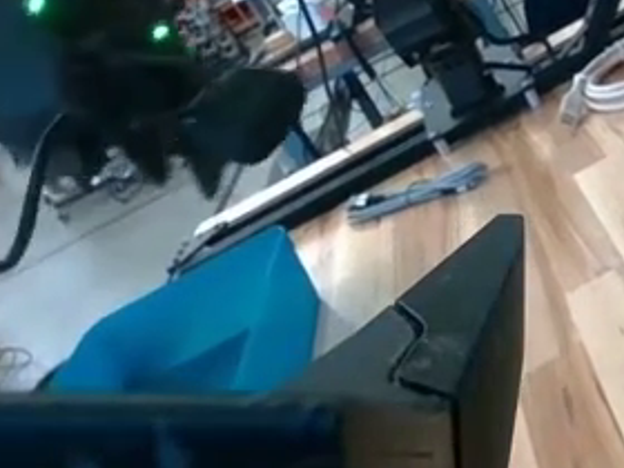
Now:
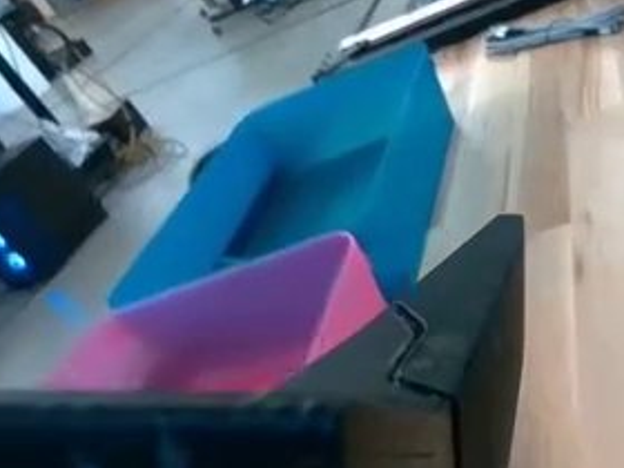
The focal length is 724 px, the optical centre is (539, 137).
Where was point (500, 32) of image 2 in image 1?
[360, 200]
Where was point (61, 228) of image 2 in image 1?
out of view
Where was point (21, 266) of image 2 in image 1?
out of view
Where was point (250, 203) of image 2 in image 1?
hidden
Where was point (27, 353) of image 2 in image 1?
out of view
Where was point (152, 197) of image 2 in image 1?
out of view
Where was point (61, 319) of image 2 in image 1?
out of view
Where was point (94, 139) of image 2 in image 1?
out of view
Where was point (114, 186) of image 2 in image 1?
out of view
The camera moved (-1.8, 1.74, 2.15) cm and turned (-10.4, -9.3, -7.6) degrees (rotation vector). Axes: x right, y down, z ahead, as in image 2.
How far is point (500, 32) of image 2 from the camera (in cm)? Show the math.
Match in image 1: (360, 200)
Lens distortion: small
Without the rotation = (360, 200) rotated by (10.4, 9.3, 7.6) degrees = (483, 52)
Parallax in y = 52 − 32 = 20 px
Pixels from centre = 52 − 137 = -85 px
Depth = (focal length × move down − pixels from centre × move ahead) ÷ parallax = (724 × 1.74 − (-85) × 2.15) ÷ 20 = (1259.76 − (-182.75)) ÷ 20 = 1442.51 ÷ 20 = 72.1 cm
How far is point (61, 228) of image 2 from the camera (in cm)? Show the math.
Match in image 1: out of view, so can't triangulate
Depth by eye ≈ 314.5 cm
